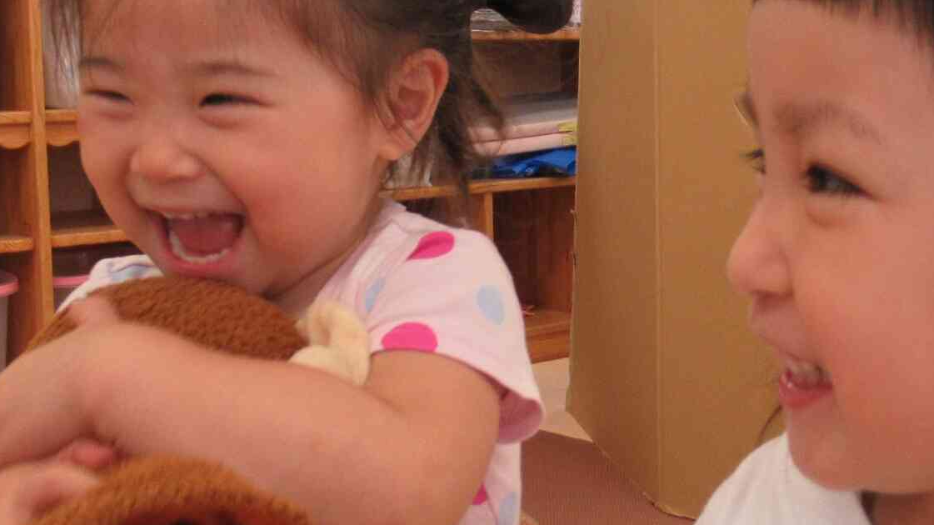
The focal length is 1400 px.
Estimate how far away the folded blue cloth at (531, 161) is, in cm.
326.2
